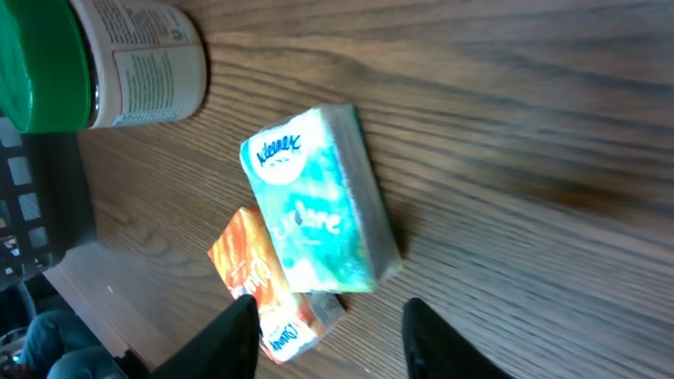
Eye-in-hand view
camera depth of the spot at (316, 51) - 15 centimetres
camera depth of the spot at (428, 355) - 7 centimetres
camera depth of the spot at (474, 202) - 13 centimetres
